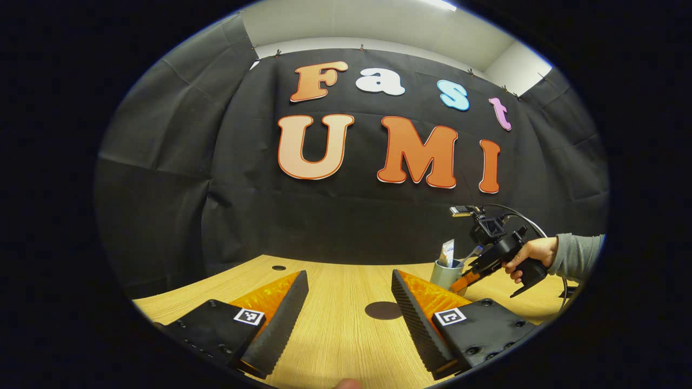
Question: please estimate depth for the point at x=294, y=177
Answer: 65.0 cm

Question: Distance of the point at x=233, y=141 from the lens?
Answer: 57.2 cm

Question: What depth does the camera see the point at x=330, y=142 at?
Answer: 64.9 cm

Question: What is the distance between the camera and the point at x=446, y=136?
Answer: 64.1 cm

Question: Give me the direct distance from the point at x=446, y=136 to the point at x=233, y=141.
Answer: 92.3 cm

